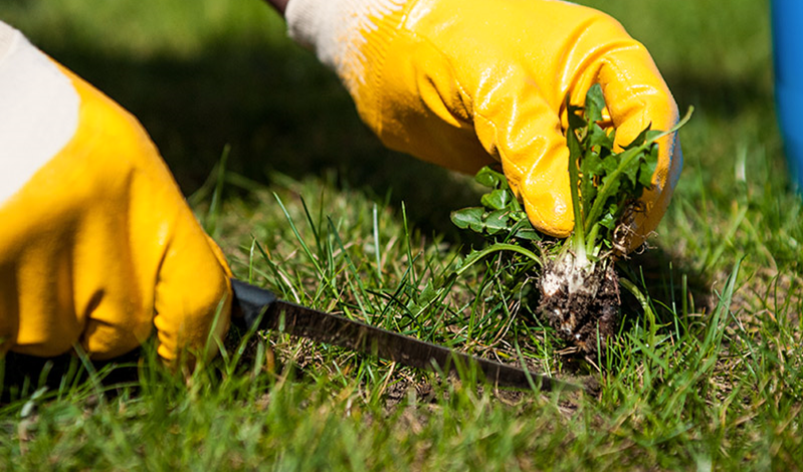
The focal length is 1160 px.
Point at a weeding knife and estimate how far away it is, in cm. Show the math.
Pixel: (376, 339)
Opposite edges: (234, 300), (581, 388)
Size in the image = √((581 − 234)² + (388 − 300)²) = 358 px
Actual size ≈ 14.6 cm
Distance = focal length × actual size ÷ size in the image = 1160 × 14.6 ÷ 358 = 47.3 cm
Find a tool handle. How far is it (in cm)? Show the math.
Pixel: (249, 303)
Opposite edges: (243, 327), (253, 286)
Size in the image = √((253 − 243)² + (327 − 286)²) = 42 px
Actual size ≈ 1.7 cm
Distance = focal length × actual size ÷ size in the image = 1160 × 1.7 ÷ 42 = 47.0 cm
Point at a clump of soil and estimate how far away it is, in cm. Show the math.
Pixel: (581, 302)
Opposite edges: (559, 257), (603, 350)
Size in the image = √((603 − 559)² + (350 − 257)²) = 103 px
Actual size ≈ 4.2 cm
Distance = focal length × actual size ÷ size in the image = 1160 × 4.2 ÷ 103 = 47.3 cm
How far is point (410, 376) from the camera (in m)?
0.485
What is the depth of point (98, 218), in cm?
43.1
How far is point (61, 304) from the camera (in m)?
0.440
